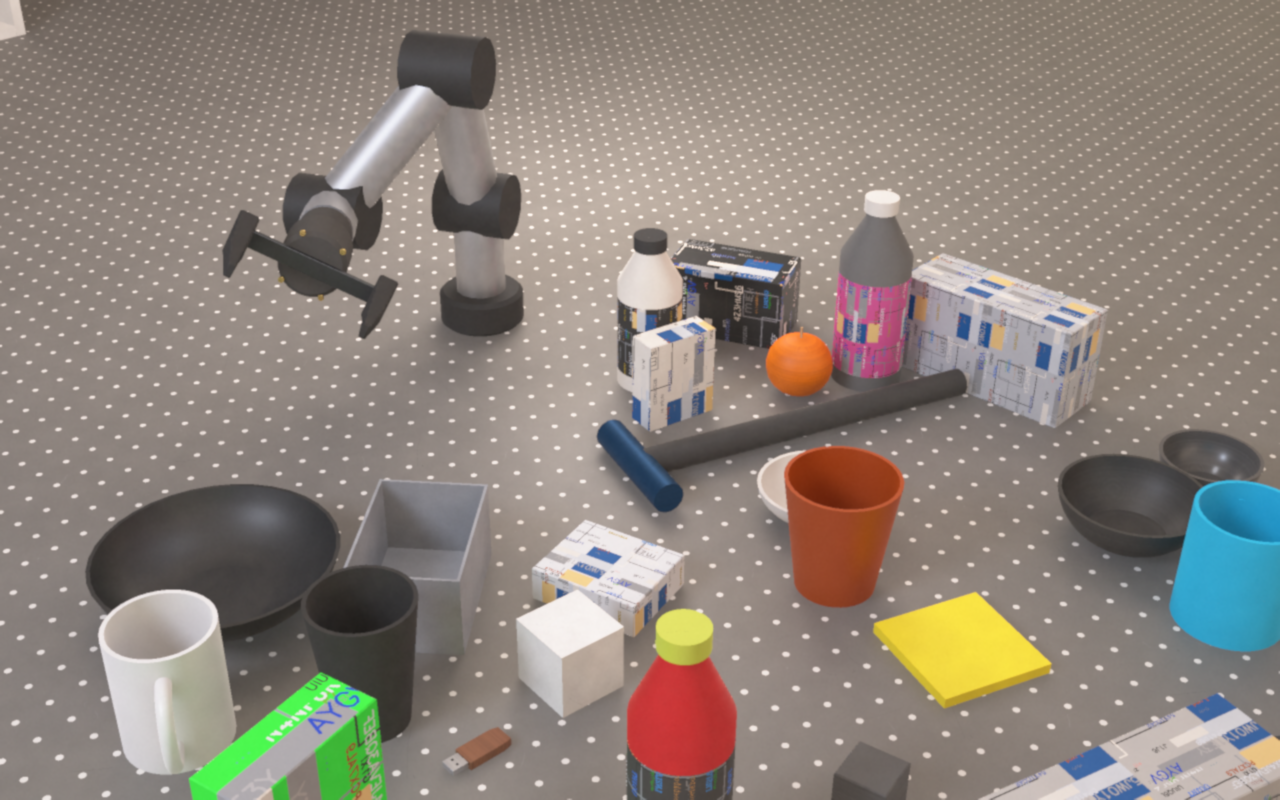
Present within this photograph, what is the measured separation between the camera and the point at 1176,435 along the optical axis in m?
1.26

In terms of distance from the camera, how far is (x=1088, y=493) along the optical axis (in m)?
1.21

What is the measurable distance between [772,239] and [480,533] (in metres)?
0.69

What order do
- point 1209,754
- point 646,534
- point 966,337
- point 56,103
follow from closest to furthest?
point 1209,754, point 646,534, point 966,337, point 56,103

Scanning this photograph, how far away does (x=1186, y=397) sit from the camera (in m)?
1.38

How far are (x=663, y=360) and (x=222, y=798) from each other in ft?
2.17

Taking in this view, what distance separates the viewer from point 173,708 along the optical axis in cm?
93.0

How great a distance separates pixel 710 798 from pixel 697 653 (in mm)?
92

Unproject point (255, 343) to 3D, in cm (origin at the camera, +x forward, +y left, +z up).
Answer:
(145.1, 37.2, 5.5)

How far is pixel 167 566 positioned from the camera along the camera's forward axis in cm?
112.9

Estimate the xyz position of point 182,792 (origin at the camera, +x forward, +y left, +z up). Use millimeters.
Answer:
(941, 287, -246)

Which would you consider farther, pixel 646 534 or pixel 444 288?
pixel 444 288

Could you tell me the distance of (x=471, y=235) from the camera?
4.684 feet

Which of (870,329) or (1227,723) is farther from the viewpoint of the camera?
(870,329)

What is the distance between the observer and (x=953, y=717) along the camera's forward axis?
100.6 centimetres

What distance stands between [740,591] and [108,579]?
46.1 centimetres

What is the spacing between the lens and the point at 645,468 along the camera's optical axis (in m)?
1.22
